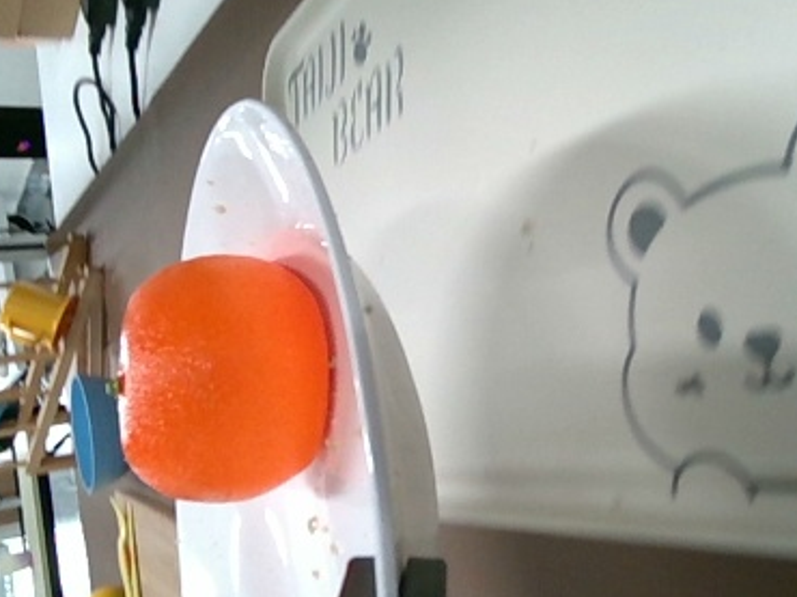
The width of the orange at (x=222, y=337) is 5.4 cm.
